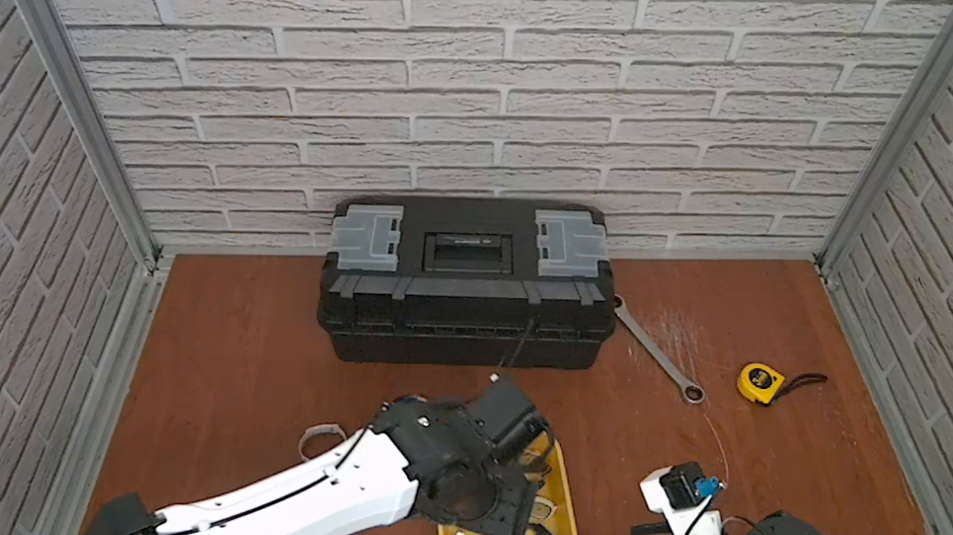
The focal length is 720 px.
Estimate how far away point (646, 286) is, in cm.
119.9
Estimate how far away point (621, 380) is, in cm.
107.2
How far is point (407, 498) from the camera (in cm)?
53.8
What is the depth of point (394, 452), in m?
0.548
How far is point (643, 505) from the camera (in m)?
0.620
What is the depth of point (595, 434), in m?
1.017
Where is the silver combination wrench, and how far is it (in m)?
(692, 393), 1.054 m
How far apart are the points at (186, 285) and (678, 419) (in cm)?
81.4
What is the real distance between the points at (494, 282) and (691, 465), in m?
0.419
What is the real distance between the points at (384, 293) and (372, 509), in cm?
46.8
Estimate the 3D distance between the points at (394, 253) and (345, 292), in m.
0.089
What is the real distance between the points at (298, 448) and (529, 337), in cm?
35.3
